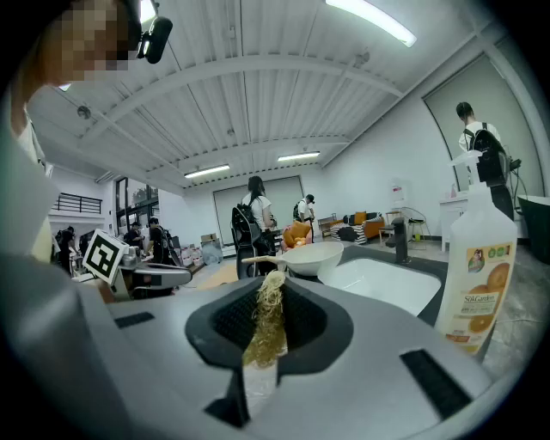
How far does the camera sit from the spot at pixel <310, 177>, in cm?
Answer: ~508.1 cm
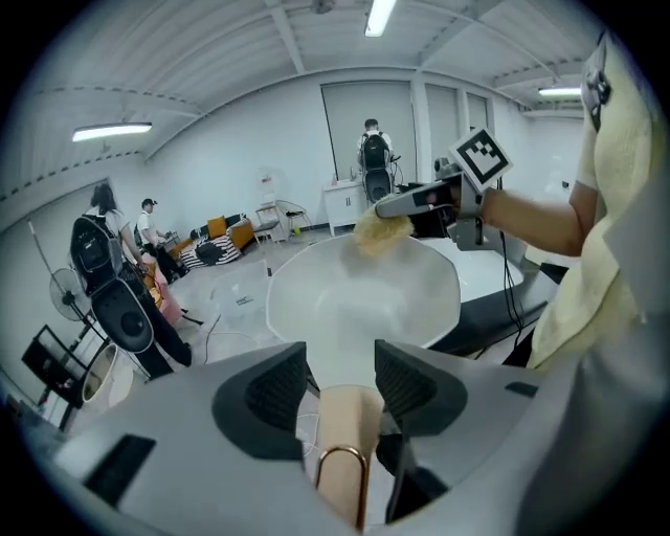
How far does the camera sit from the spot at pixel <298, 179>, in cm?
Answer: ~256.4 cm
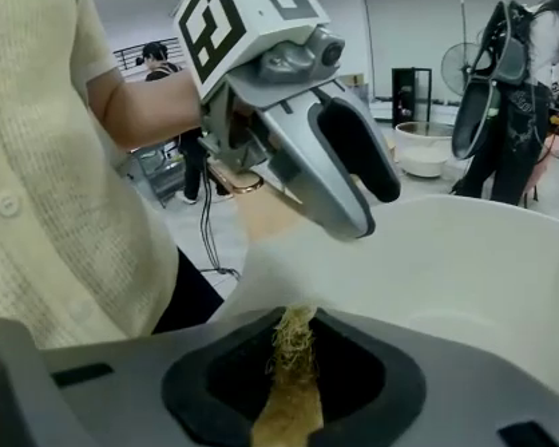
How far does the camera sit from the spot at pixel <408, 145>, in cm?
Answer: ~161.0 cm
